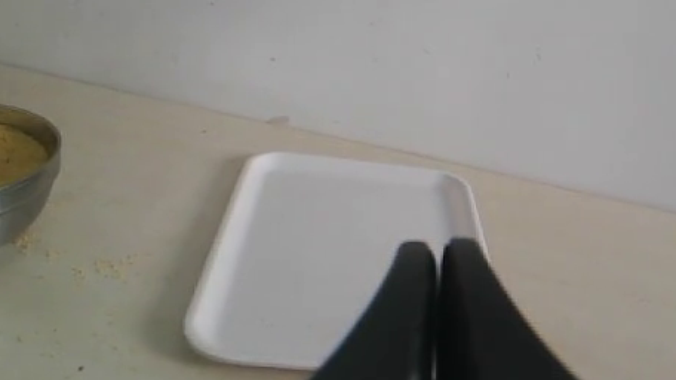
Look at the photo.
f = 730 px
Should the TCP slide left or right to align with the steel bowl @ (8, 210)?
Left
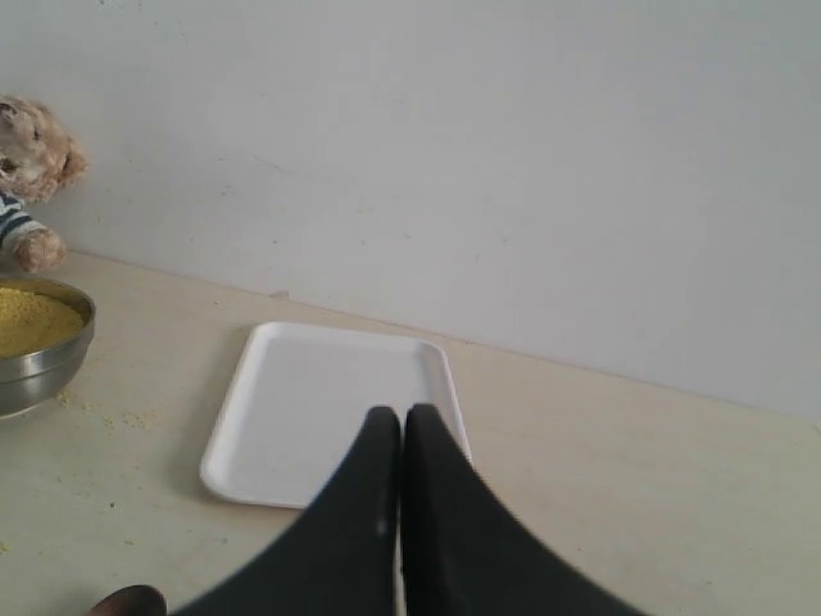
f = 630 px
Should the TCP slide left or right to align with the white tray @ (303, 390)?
Left
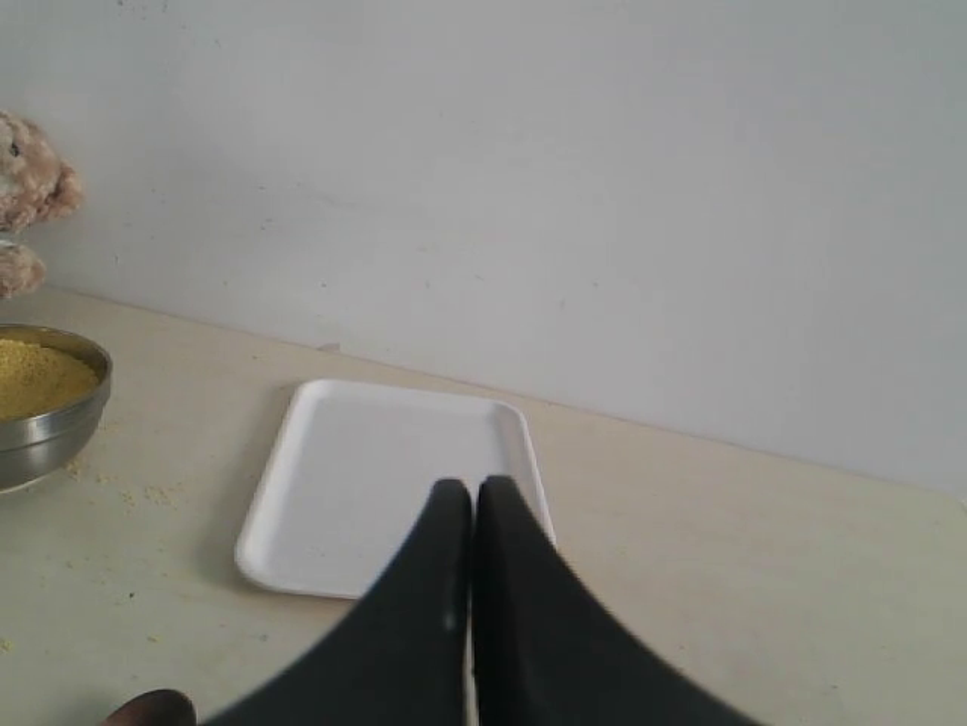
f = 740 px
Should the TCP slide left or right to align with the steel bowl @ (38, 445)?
Left
